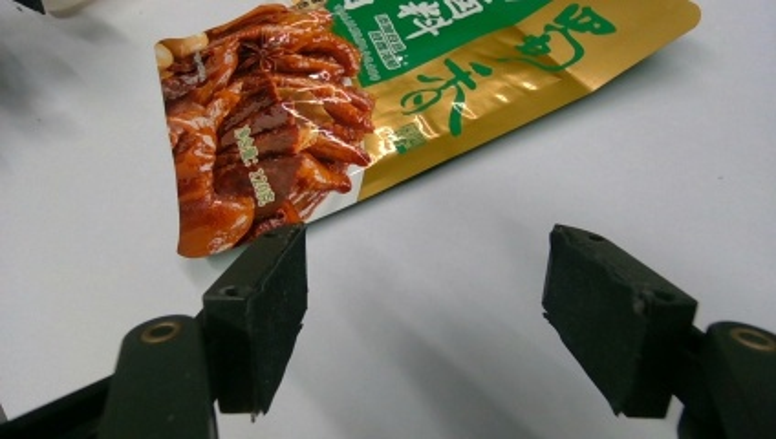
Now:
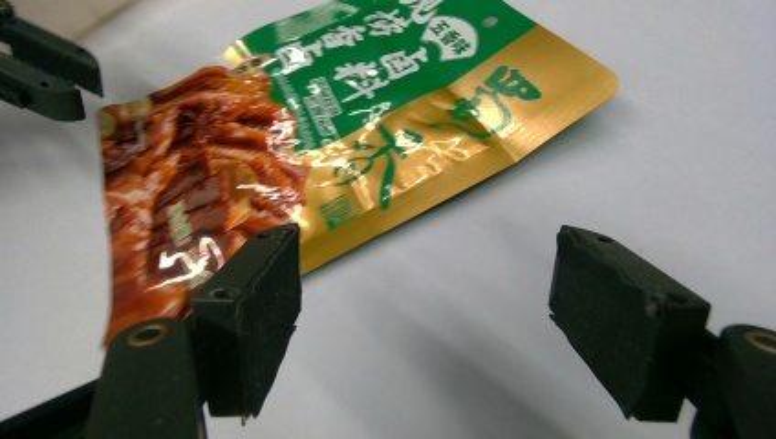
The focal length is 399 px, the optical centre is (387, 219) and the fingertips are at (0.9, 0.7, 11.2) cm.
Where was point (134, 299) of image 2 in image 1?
[203, 215]
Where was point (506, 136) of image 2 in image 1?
[579, 68]
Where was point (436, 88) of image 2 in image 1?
[503, 26]
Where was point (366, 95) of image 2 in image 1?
[430, 33]
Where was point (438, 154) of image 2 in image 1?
[509, 86]
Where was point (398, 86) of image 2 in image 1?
[462, 25]
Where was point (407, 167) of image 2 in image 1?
[476, 98]
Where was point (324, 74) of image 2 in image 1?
[387, 11]
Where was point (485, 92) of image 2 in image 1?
[555, 29]
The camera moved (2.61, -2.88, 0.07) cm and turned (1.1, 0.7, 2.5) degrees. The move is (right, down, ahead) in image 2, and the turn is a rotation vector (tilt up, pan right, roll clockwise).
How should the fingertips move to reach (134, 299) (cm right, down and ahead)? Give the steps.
In image 1: (203, 215)
Lens distortion: small
Without the rotation = (203, 215) rotated by (-1.1, -0.7, -2.5) degrees = (197, 231)
Shift in y = 231 - 299 = -68 px
Pixels from centre = 231 - 219 = 12 px
Depth = (focal length * move down - pixels from centre * move ahead) / shift = (399 * (-2.88) - 12 * 0.07) / (-68) = (-1149.12 - 0.84) / (-68) = -1149.96 / (-68) = 16.9 cm
Right of the camera = (x - centre x) * depth / focal length = (134 - 387) * 16.9 / 399 = -10.7 cm
Down from the camera = (y - centre y) * depth / focal length = (299 - 219) * 16.9 / 399 = 3.4 cm
Offset = (right, down, depth) - fingertips = (-10.7, 3.4, 16.9) - (0.9, 0.7, 11.2) = (-11.6, 2.7, 5.7) cm
If I closed now, would that point be between the fingertips? no
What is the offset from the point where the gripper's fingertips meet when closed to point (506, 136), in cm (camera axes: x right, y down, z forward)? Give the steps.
In image 1: (579, 68)
Lens distortion: small
Without the rotation = (579, 68) rotated by (-1.1, -0.7, -2.5) degrees = (565, 70)
Shift in y = 70 - 136 = -66 px
Pixels from centre = 70 - 219 = -149 px
Depth = (focal length * move down - pixels from centre * move ahead) / shift = (399 * (-2.88) - (-149) * 0.07) / (-66) = (-1149.12 - (-10.43)) / (-66) = -1138.69 / (-66) = 17.3 cm
Right of the camera = (x - centre x) * depth / focal length = (506 - 387) * 17.3 / 399 = 5.2 cm
Down from the camera = (y - centre y) * depth / focal length = (136 - 219) * 17.3 / 399 = -3.6 cm
Offset = (right, down, depth) - fingertips = (5.2, -3.6, 17.3) - (0.9, 0.7, 11.2) = (4.3, -4.3, 6.1) cm
If I closed now, would that point be between the fingertips? no
